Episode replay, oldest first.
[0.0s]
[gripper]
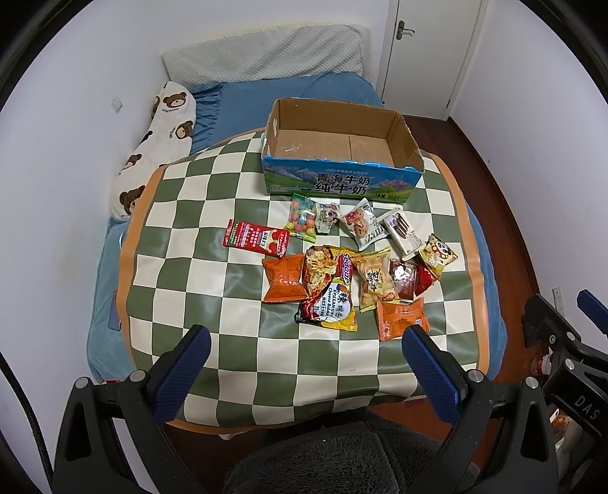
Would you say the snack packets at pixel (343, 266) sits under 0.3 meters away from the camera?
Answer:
Nope.
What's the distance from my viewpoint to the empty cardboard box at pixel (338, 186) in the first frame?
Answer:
From the lens, the empty cardboard box at pixel (338, 186) in the first frame is about 0.482 meters away.
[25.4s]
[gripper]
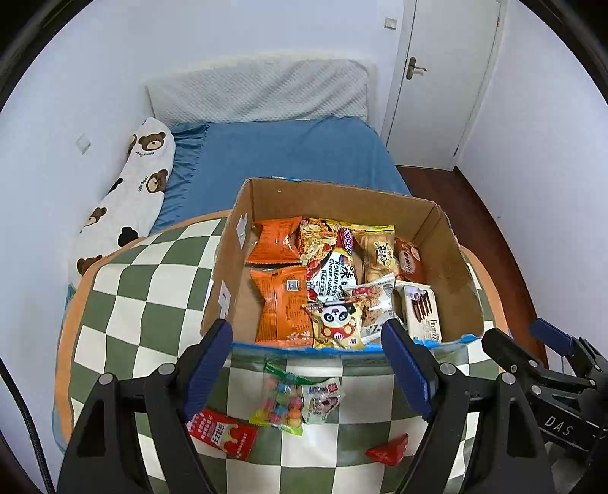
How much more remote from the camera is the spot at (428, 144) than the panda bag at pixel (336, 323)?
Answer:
Relative to the panda bag at pixel (336, 323), the spot at (428, 144) is further back by 1.326 meters.
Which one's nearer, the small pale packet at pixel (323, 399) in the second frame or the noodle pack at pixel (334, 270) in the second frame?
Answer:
Of the small pale packet at pixel (323, 399) in the second frame and the noodle pack at pixel (334, 270) in the second frame, the lower depth value goes to the small pale packet.
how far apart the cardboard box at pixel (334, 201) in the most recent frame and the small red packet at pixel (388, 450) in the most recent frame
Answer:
Going straight from the cardboard box at pixel (334, 201) in the most recent frame to the small red packet at pixel (388, 450) in the most recent frame covers 0.387 meters.
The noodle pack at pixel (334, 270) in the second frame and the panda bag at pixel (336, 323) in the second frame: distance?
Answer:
Taking depth into account, the noodle pack at pixel (334, 270) in the second frame and the panda bag at pixel (336, 323) in the second frame are 0.083 meters apart.
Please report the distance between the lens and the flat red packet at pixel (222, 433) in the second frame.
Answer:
The range from the camera to the flat red packet at pixel (222, 433) in the second frame is 0.230 meters.
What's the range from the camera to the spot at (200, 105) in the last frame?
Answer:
The distance from the camera to the spot at (200, 105) in the last frame is 1.125 meters.
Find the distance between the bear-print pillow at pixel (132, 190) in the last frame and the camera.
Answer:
The z-distance from the camera to the bear-print pillow at pixel (132, 190) in the last frame is 0.828 meters.
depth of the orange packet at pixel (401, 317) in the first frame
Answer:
The distance between the lens and the orange packet at pixel (401, 317) in the first frame is 0.448 meters.
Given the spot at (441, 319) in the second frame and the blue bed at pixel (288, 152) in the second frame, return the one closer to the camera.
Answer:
Of the blue bed at pixel (288, 152) in the second frame and the spot at (441, 319) in the second frame, the one nearer the lens is the spot at (441, 319) in the second frame.
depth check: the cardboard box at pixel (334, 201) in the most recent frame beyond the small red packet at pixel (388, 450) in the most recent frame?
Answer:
Yep.
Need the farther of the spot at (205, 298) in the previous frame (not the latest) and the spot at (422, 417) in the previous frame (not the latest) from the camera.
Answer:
Looking at the spot at (205, 298) in the previous frame (not the latest) and the spot at (422, 417) in the previous frame (not the latest), the one further back is the spot at (422, 417) in the previous frame (not the latest).
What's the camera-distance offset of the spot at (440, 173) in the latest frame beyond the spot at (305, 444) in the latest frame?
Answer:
Depth-wise, the spot at (440, 173) in the latest frame exceeds the spot at (305, 444) in the latest frame by 1.581 meters.
